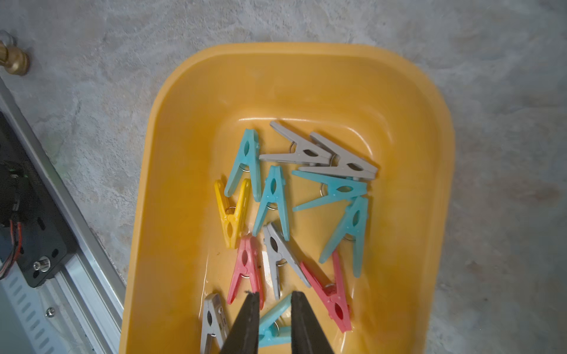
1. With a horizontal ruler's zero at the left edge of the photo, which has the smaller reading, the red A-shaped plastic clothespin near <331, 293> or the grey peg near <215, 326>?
the grey peg
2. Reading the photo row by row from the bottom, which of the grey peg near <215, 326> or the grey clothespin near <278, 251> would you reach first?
the grey peg
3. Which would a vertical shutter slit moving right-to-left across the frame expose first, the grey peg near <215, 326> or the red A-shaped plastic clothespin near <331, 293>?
the red A-shaped plastic clothespin
